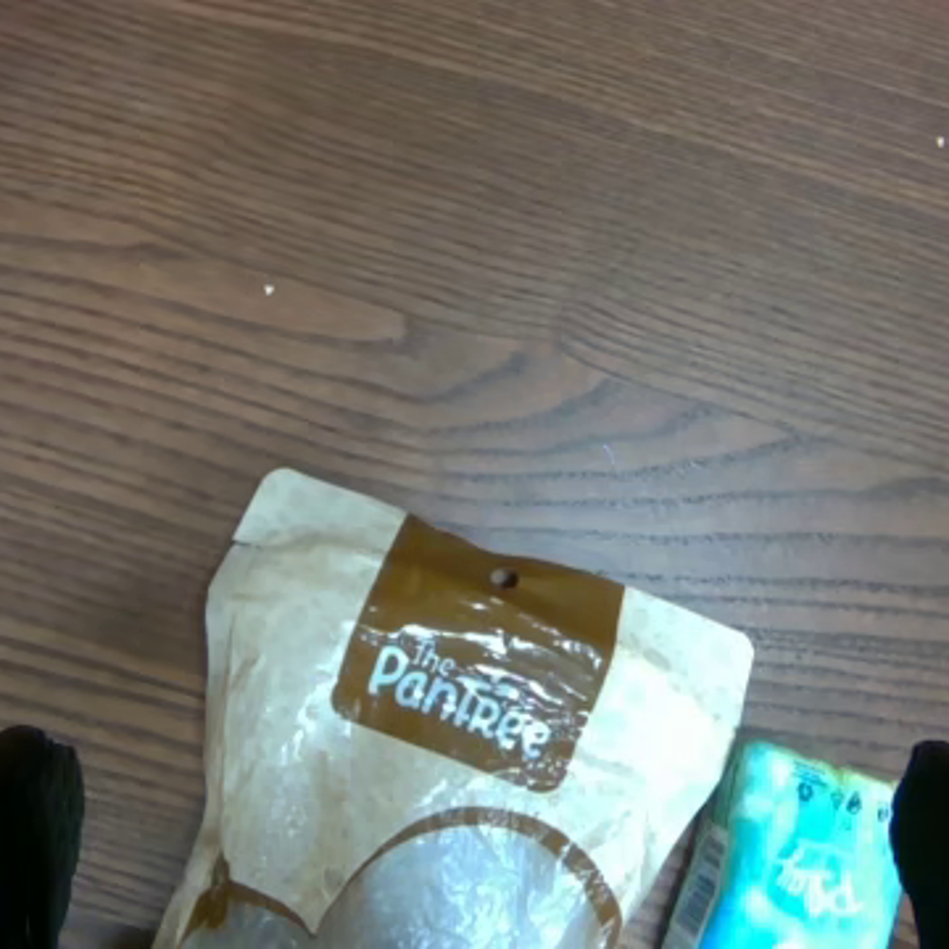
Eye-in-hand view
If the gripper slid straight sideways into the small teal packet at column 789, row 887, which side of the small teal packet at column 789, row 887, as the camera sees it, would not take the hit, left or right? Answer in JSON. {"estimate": "right"}
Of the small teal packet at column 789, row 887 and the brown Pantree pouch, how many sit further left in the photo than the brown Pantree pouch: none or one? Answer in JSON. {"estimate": "none"}
